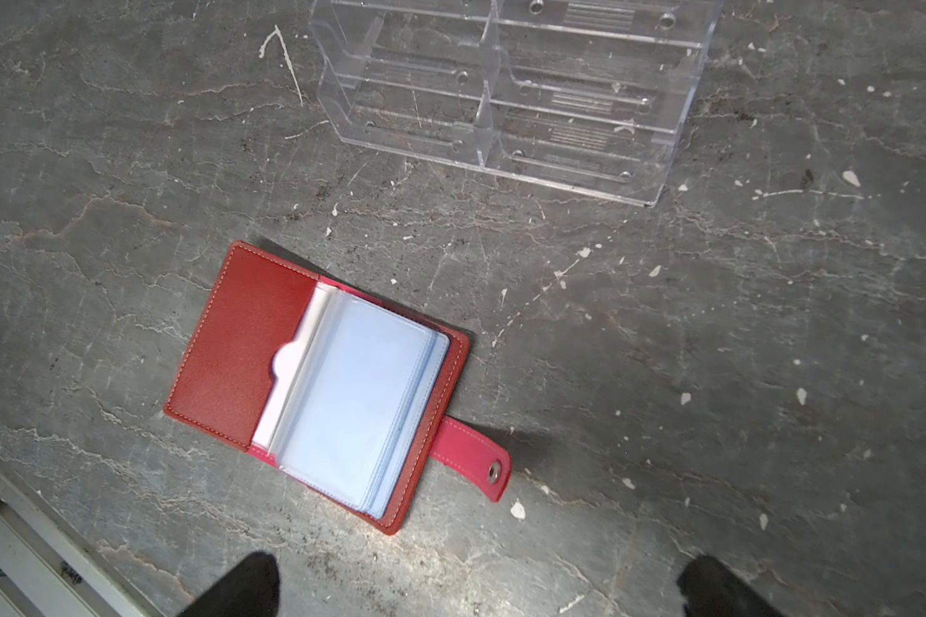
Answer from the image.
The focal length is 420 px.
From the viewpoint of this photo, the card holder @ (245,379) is 0.24m away.
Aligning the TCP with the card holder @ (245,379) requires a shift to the left.
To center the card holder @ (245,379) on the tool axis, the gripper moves 0.14m to the left and 0.04m down.
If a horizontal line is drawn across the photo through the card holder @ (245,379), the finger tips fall below it.
